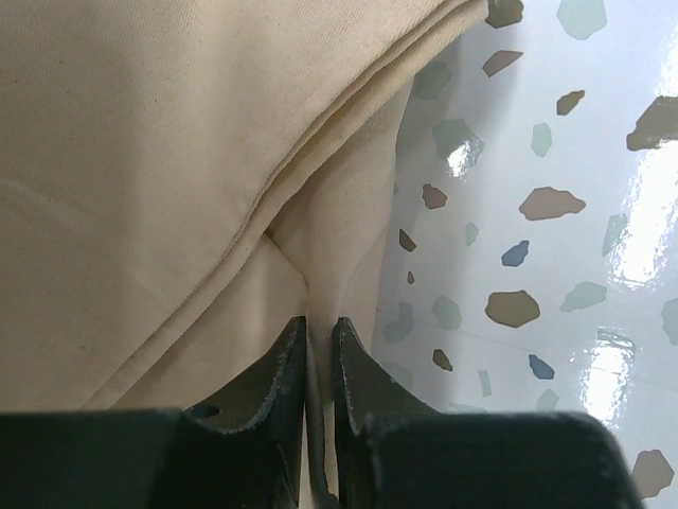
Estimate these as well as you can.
What's the distance to point (31, 161) from the camera position? In centimeters, please. Format: JSON
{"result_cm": 15.9}

Need the closer of point (202, 387) and point (644, 417) to the camera. Format: JSON
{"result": "point (644, 417)"}

I need to know which is nearer the camera, point (189, 385) or point (512, 186). Format: JSON
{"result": "point (512, 186)"}

i need the depth for point (659, 311)
In centimeters, please. Format: JSON
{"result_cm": 13.9}

How far is point (440, 243) from me, looking through this camera? In centimeters, please. Format: JSON
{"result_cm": 16.3}

